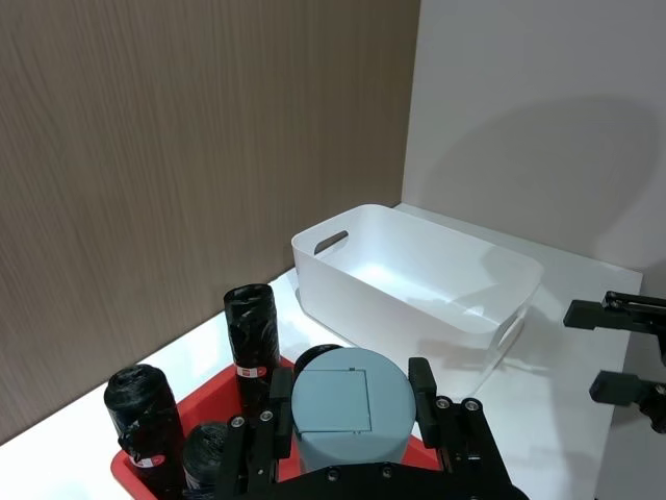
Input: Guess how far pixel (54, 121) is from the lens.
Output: approximately 369 mm
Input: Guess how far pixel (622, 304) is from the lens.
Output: approximately 260 mm
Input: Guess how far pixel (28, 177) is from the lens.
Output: approximately 367 mm
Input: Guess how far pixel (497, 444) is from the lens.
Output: approximately 429 mm
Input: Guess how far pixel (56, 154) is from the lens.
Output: approximately 378 mm
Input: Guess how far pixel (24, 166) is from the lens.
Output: approximately 361 mm
